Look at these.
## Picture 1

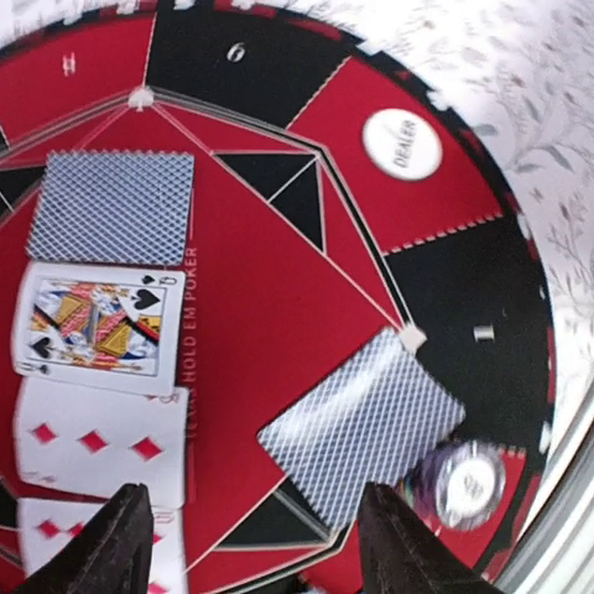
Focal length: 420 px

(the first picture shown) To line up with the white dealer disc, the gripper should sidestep right.
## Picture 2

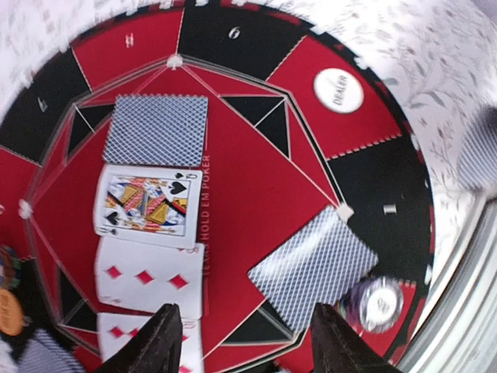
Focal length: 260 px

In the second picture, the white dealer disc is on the right.
